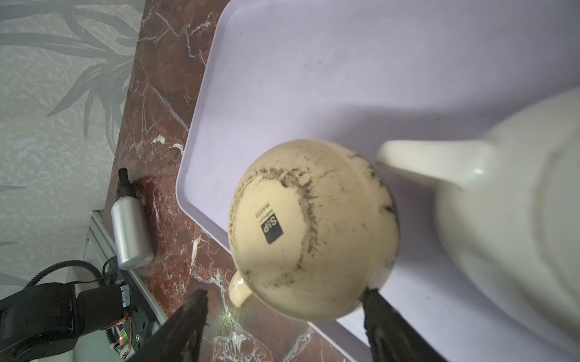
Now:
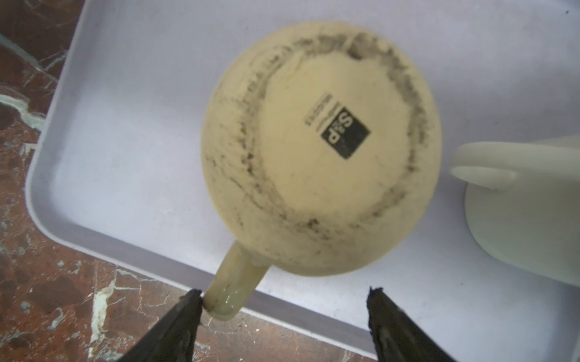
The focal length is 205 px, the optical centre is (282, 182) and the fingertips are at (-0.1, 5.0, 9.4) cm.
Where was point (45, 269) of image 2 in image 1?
[181, 224]
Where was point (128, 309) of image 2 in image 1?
[203, 252]
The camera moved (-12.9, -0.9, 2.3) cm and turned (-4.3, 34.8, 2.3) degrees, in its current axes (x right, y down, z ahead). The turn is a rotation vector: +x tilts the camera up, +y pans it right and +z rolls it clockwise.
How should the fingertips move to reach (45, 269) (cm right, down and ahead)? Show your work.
In image 1: (181, 224)
Lens distortion: small
With the camera's turn undone = (181, 224) rotated by (4.3, -34.8, -2.3) degrees = (-77, 247)
Parallax in x = -77 - 45 = -122 px
Pixels from centre = -77 - 282 = -359 px
Depth = (focal length * move right - pixels from centre * move ahead) / parallax = (205 * (-12.9) - (-359) * 2.3) / (-122) = (-2644.5 - (-825.7)) / (-122) = -1818.8 / (-122) = 14.9 cm
Right of the camera ~ -17.4 cm
Down from the camera ~ 5.9 cm
Offset = (right, down, depth) - fingertips = (-17.4, 5.9, 14.9) - (-0.1, 5.0, 9.4) = (-17.3, 0.9, 5.5) cm
Between the fingers? no
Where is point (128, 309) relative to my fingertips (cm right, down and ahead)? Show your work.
In image 1: (203, 252)
Lens distortion: small
With the camera's turn undone = (203, 252) rotated by (4.3, -34.8, -2.3) degrees = (-6, 282)
Parallax in x = -6 - 128 = -134 px
Pixels from centre = -6 - 282 = -288 px
Depth = (focal length * move right - pixels from centre * move ahead) / parallax = (205 * (-12.9) - (-288) * 2.3) / (-134) = (-2644.5 - (-662.4)) / (-134) = -1982.1 / (-134) = 14.8 cm
Right of the camera ~ -11.2 cm
Down from the camera ~ 8.6 cm
Offset = (right, down, depth) - fingertips = (-11.2, 8.6, 14.8) - (-0.1, 5.0, 9.4) = (-11.1, 3.6, 5.4) cm
Between the fingers? no
